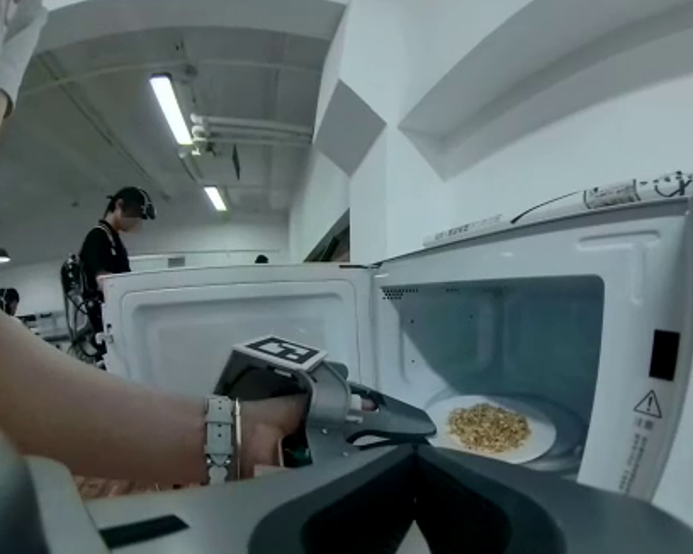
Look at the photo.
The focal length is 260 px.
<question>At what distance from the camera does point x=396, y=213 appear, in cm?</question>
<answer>72.0</answer>
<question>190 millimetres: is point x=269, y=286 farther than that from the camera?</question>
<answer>yep</answer>
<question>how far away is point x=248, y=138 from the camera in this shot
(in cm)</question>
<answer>307.7</answer>
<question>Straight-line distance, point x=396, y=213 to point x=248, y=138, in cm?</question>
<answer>309.7</answer>
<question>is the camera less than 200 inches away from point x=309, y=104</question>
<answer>yep</answer>
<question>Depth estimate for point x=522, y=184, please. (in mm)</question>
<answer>477</answer>
